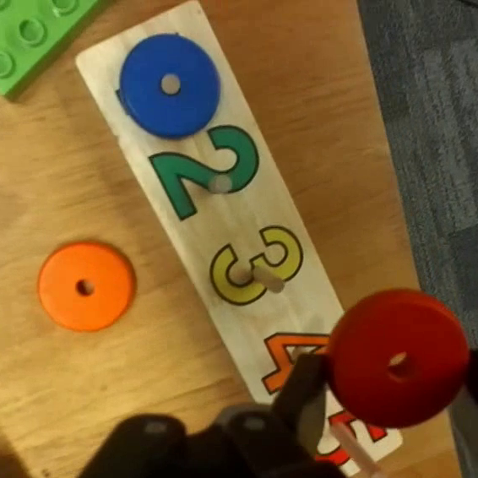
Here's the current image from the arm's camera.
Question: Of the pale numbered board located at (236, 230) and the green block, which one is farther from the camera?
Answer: pale numbered board

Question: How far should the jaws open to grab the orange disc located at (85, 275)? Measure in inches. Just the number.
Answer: 1.5

